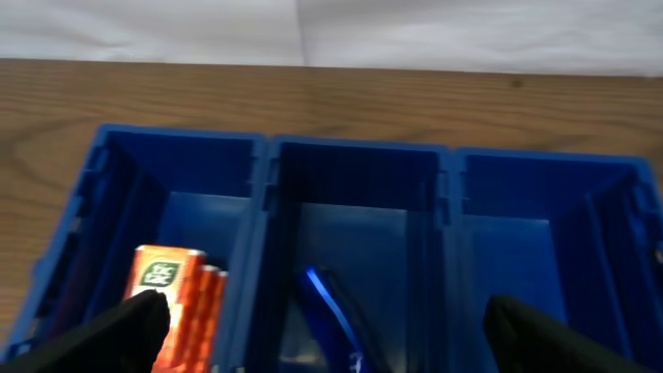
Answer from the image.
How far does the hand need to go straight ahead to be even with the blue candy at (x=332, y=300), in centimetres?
6.5cm.
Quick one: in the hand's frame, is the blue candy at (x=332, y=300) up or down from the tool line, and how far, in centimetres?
7.1cm down.
